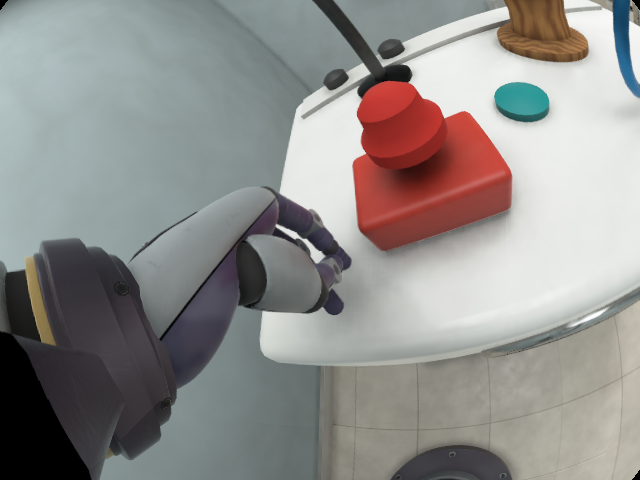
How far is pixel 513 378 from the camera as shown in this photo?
567mm

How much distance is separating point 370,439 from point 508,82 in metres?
1.242

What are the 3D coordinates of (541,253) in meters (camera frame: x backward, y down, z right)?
(-0.123, 0.010, 0.166)

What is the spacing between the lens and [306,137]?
427mm

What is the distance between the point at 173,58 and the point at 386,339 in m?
1.409

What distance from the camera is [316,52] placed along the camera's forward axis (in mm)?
1671

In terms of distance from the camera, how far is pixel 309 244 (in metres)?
0.287

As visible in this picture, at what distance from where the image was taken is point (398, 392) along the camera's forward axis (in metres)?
0.831

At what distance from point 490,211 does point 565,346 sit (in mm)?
939

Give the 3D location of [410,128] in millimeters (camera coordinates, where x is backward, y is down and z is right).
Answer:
(-125, -67, 54)

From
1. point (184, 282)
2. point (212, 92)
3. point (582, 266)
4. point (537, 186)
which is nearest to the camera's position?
point (184, 282)

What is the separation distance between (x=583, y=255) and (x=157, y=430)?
244mm

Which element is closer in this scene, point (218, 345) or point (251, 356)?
point (218, 345)

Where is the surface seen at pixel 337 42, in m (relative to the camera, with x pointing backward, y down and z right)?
(-1.578, -1.737, 0.154)

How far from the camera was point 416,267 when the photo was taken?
0.624 feet

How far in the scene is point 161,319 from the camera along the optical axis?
0.152 feet

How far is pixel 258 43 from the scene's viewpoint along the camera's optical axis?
1.535 m

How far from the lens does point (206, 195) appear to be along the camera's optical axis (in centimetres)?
82.4

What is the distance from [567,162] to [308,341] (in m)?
0.310

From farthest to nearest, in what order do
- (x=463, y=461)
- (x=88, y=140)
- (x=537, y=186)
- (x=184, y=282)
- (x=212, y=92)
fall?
(x=212, y=92) → (x=463, y=461) → (x=88, y=140) → (x=537, y=186) → (x=184, y=282)

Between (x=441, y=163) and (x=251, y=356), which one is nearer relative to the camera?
(x=441, y=163)

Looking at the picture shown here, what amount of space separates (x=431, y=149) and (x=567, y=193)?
13.8cm

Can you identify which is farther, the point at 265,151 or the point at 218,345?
the point at 265,151
